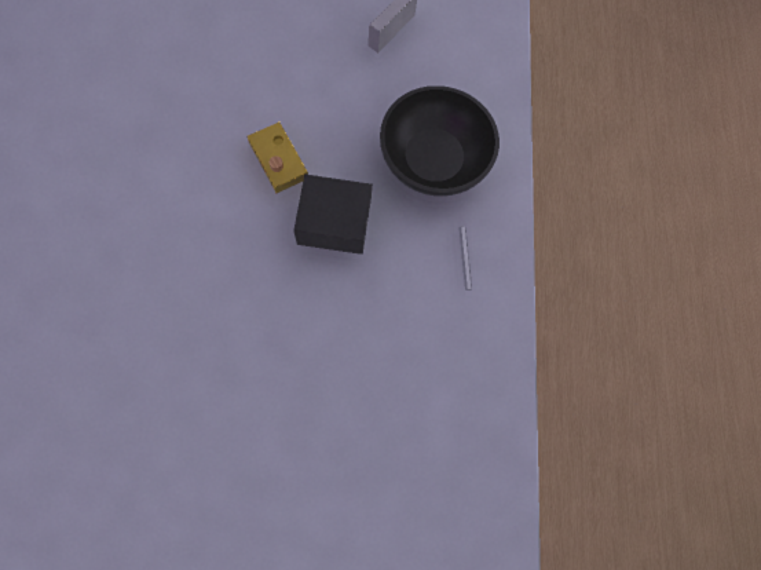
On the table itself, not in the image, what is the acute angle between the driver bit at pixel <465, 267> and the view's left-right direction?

87 degrees

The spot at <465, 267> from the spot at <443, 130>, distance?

5.8 in

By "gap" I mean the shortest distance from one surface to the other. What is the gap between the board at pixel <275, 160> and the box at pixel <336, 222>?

0.4 in

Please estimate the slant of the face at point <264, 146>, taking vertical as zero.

90 degrees

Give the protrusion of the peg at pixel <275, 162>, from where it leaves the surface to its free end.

0.3 in

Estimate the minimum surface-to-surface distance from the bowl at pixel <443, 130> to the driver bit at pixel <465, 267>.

1.2 in

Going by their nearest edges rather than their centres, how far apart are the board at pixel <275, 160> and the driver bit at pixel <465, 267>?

6.0 in

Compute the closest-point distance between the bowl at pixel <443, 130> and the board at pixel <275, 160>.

2.9 in

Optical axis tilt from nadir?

16 degrees

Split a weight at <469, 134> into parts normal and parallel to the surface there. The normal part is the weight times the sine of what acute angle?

51 degrees

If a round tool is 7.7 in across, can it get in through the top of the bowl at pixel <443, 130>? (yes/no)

No

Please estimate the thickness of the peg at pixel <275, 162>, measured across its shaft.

0.5 in

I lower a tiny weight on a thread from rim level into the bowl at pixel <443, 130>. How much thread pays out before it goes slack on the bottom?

1.3 in

